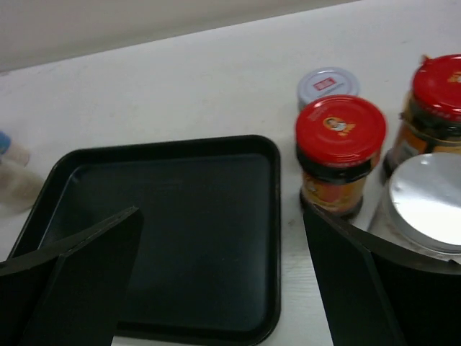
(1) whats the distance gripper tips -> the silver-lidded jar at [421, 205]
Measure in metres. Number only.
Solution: 0.109
